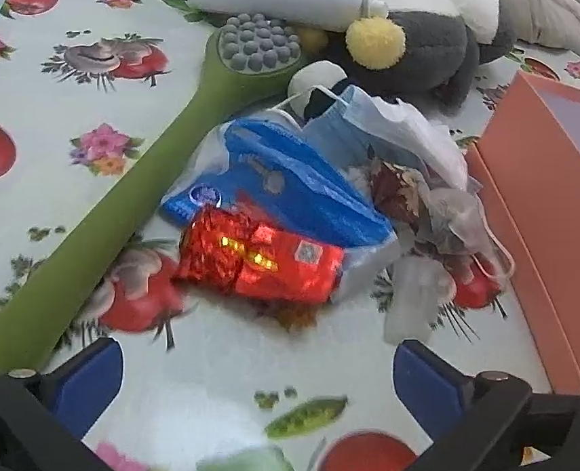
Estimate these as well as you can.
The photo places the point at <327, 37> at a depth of 49.0 cm.
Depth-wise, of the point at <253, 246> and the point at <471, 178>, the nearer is the point at <253, 246>.
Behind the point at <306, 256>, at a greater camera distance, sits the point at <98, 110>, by 7.8 cm.
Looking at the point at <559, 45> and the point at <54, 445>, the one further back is the point at <559, 45>.
